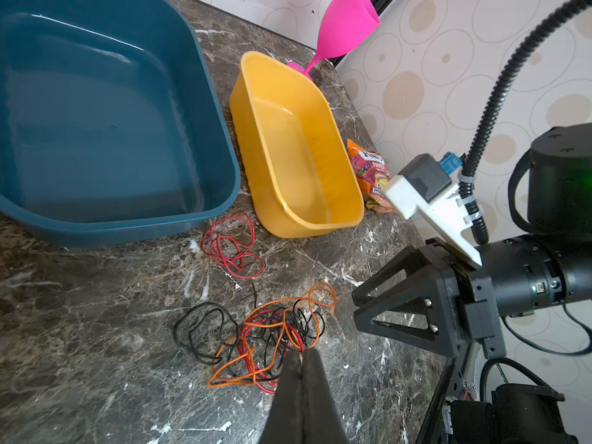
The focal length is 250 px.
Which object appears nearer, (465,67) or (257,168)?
(257,168)

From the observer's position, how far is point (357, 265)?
0.408 metres

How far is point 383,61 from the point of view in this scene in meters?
0.646

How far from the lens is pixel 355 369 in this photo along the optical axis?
1.067ft

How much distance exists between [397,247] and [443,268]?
33.7cm

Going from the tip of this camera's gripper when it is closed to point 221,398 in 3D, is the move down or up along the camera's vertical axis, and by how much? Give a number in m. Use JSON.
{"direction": "down", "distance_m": 0.094}

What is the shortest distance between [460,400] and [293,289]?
0.341 metres

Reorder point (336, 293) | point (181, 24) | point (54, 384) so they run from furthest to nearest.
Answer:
point (336, 293)
point (181, 24)
point (54, 384)

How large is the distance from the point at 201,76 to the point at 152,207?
138 mm

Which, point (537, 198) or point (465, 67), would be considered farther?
point (465, 67)

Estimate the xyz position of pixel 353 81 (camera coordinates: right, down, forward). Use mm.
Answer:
(166, -377, 710)

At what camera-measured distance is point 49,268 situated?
18.4cm

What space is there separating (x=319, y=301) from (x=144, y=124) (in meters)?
0.280

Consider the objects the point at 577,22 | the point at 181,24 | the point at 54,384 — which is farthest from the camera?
the point at 577,22

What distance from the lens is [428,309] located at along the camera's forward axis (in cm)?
19.3

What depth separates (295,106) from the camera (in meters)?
0.425

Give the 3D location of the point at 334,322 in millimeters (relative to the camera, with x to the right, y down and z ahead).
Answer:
(52, 126, 333)

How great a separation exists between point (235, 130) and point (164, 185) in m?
0.125

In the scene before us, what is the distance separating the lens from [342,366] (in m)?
0.314

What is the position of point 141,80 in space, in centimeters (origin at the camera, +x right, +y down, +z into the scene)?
(-17.4, -14.9, 28.4)

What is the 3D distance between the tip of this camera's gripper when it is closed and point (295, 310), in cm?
21.4

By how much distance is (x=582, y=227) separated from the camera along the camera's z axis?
164mm

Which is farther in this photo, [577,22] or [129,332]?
[577,22]

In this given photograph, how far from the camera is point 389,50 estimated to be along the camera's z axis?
630 millimetres

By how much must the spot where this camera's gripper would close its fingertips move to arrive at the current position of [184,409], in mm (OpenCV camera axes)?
(-91, 90, 107)

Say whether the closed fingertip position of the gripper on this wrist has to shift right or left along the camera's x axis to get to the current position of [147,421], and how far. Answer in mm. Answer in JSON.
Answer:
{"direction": "left", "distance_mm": 111}

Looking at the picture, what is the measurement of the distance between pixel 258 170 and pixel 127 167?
127 millimetres
